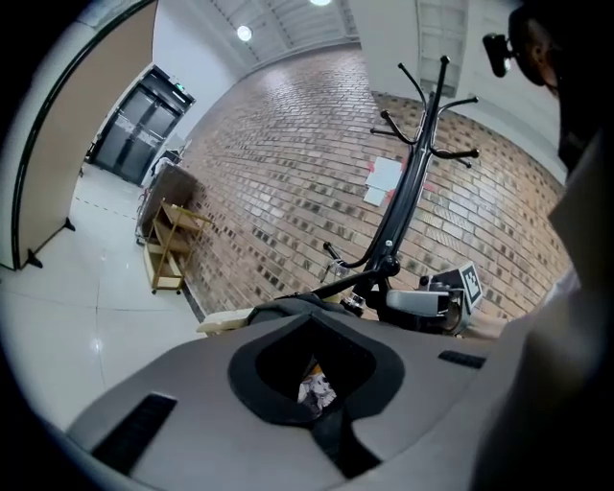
Q: Is point 240,198 nearer to the point the photo was taken from than point 200,162?
A: Yes.
Q: please estimate depth for point 357,201
Answer in centimetres.
A: 72.4 cm.
Q: Judging from the image, how far is point 327,194 from point 357,201? Answer in centimetres.
A: 17.6 cm.
Q: Say whether point 276,114 is located less than 90 cm from the camera that shot this.
A: No.
Q: I'd like to know which is nearer the camera: point 228,175 or point 327,194.
A: Point 327,194.
Q: Point 276,114 to point 200,162, how far? Answer in centimetres.
A: 131.7 cm.
Q: Guess how far point 363,197 is from the lens. Answer in centimetres.
A: 71.8 cm.
